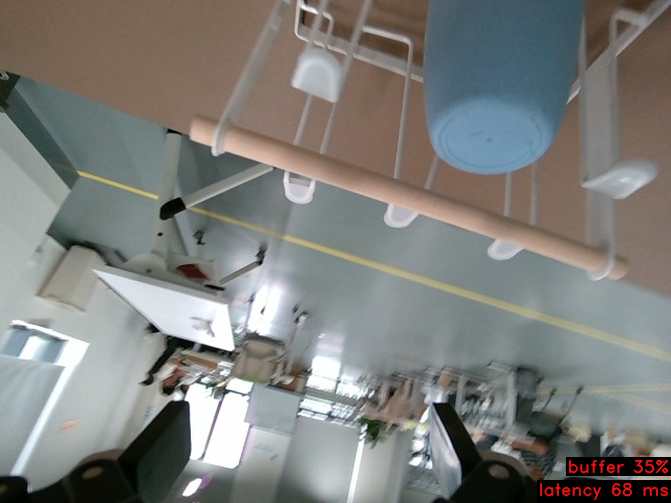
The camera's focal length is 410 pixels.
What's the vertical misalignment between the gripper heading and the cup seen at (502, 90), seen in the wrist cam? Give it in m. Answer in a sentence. Moving 0.131 m up aligns it.
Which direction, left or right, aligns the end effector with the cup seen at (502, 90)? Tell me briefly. Right.
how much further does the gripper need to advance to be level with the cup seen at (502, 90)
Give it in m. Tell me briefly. Estimated 0.017 m.
